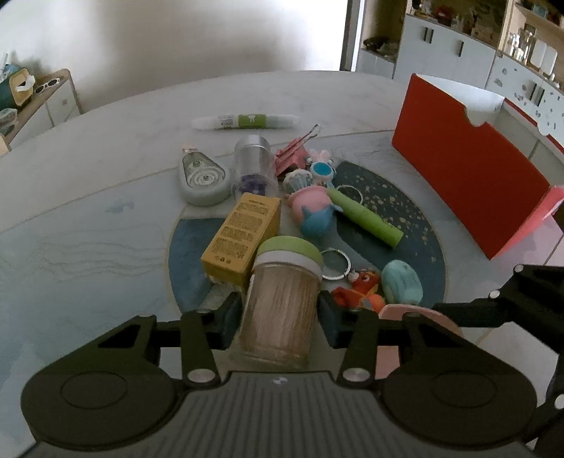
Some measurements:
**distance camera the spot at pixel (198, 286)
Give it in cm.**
The depth is 18.2 centimetres.

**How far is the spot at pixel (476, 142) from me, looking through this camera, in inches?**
The spot at pixel (476, 142) sits about 7.5 inches away.

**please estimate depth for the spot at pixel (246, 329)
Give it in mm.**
Looks like 125 millimetres.

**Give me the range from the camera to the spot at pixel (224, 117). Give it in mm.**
Maybe 305 millimetres.

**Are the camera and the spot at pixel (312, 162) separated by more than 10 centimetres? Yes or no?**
yes

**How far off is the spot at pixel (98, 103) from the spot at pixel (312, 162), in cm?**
About 106.9 centimetres, straight-line.

